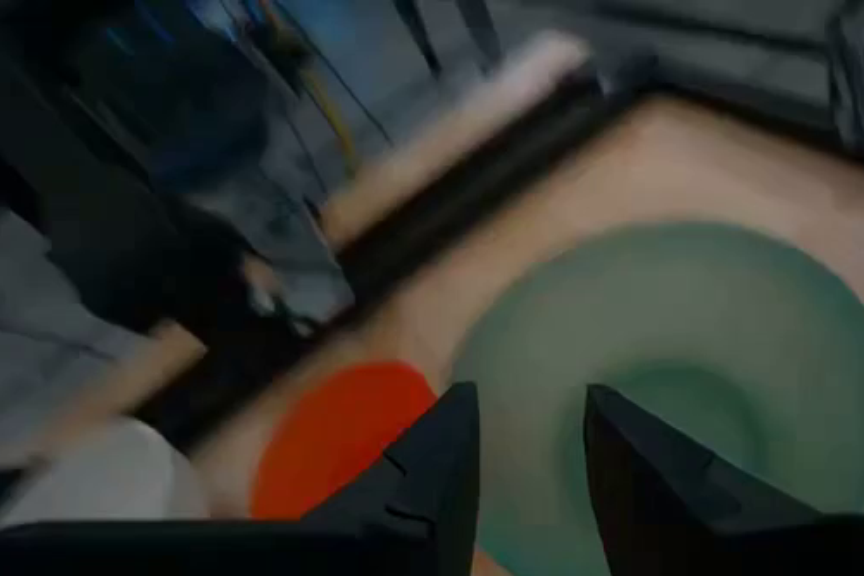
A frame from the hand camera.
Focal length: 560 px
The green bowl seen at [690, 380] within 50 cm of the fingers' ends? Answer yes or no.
Yes.
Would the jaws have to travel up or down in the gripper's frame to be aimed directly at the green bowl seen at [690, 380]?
Down.
